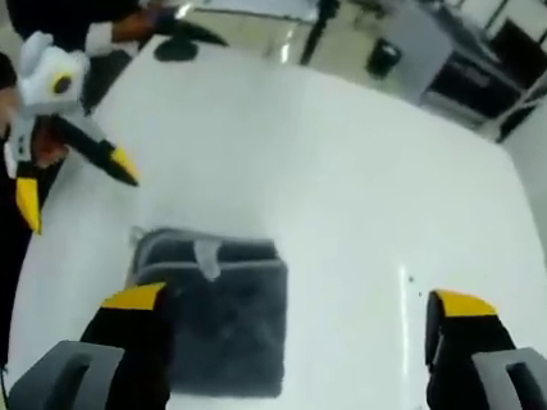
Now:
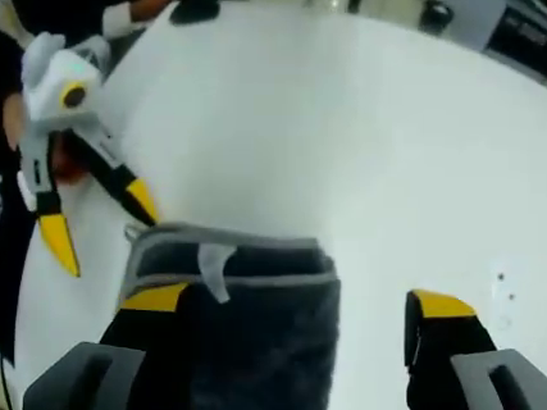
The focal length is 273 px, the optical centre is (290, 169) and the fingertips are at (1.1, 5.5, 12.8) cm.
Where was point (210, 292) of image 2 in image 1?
[201, 273]
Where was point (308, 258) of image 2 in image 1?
[267, 251]
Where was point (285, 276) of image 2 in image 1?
[248, 261]
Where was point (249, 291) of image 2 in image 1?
[223, 271]
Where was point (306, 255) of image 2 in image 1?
[266, 250]
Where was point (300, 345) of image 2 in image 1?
[258, 311]
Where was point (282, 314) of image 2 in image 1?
[246, 288]
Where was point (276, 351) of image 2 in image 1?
[243, 314]
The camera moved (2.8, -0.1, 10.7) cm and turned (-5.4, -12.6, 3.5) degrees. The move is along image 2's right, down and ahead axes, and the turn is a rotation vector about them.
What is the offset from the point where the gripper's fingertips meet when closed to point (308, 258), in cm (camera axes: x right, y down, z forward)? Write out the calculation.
Match in image 1: (267, 251)
Lens distortion: small
Without the rotation = (267, 251) rotated by (5.4, 12.6, -3.5) degrees = (331, 223)
Disparity in y = 223 - 258 = -35 px
Pixels from centre = 223 - 169 = 54 px
Depth = (focal length × move down - pixels from centre × move ahead) / disparity = (273 × (-0.1) - 54 × 10.7) / (-35) = (-27.3 - 577.8) / (-35) = -605.1 / (-35) = 17.3 cm
Right of the camera ≈ 1.2 cm
Down from the camera ≈ 5.8 cm
From the fingertips = (right, down, depth) - fingertips = (1.2, 5.8, 17.3) - (1.1, 5.5, 12.8) = (0.1, 0.3, 4.5) cm
Between the fingers? no
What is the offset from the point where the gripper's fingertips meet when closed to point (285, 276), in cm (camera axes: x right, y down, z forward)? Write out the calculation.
Match in image 1: (248, 261)
Lens distortion: small
Without the rotation = (248, 261) rotated by (5.4, 12.6, -3.5) degrees = (313, 233)
Disparity in y = 233 - 276 = -43 px
Pixels from centre = 233 - 169 = 64 px
Depth = (focal length × move down - pixels from centre × move ahead) / disparity = (273 × (-0.1) - 64 × 10.7) / (-43) = (-27.3 - 684.8) / (-43) = -712.1 / (-43) = 16.6 cm
Right of the camera ≈ -0.3 cm
Down from the camera ≈ 6.8 cm
From the fingertips = (right, down, depth) - fingertips = (-0.3, 6.8, 16.6) - (1.1, 5.5, 12.8) = (-1.4, 1.3, 3.8) cm
Between the fingers? no
